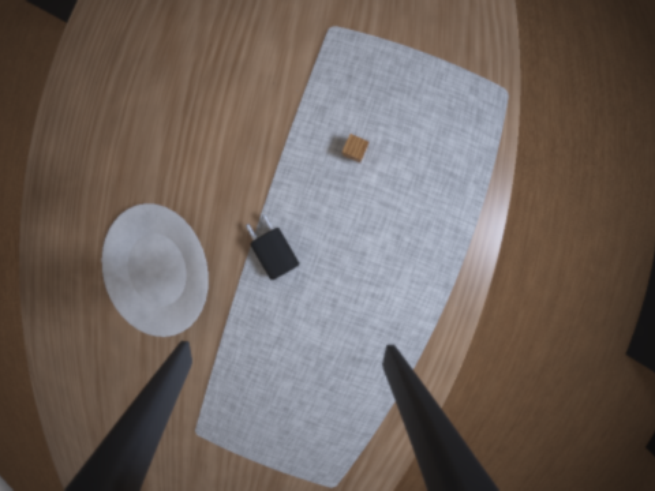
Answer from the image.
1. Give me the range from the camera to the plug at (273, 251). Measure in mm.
roughly 278 millimetres
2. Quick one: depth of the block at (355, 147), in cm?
roughly 26.8 centimetres
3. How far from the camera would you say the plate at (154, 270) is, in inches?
roughly 12.3 inches
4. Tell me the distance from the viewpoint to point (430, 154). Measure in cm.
roughly 28.3 centimetres
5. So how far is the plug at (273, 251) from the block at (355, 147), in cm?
roughly 12.1 centimetres
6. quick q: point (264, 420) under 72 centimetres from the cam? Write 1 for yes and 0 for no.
1
